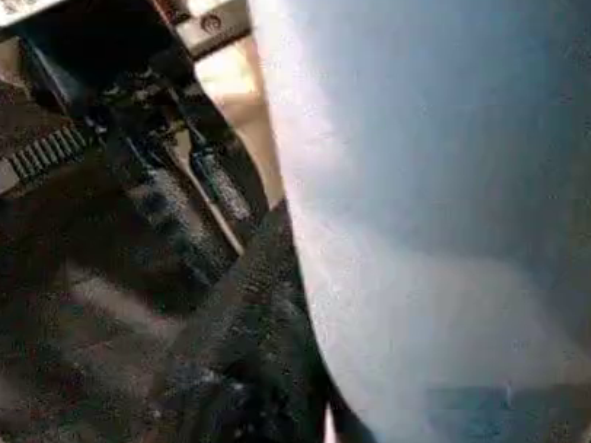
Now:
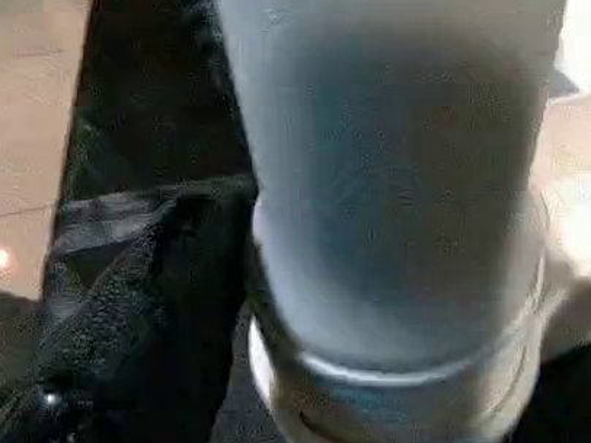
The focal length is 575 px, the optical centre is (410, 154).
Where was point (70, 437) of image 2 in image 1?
on the gripper
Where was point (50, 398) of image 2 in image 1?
on the gripper
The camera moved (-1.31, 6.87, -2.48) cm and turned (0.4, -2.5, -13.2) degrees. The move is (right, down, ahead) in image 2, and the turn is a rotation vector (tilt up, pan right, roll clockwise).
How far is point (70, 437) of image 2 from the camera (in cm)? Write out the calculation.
In image 1: it moves with the camera, so can't triangulate
Depth ≈ 5.6 cm
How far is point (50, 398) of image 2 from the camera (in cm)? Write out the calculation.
In image 1: it moves with the camera, so can't triangulate
Depth ≈ 5.8 cm
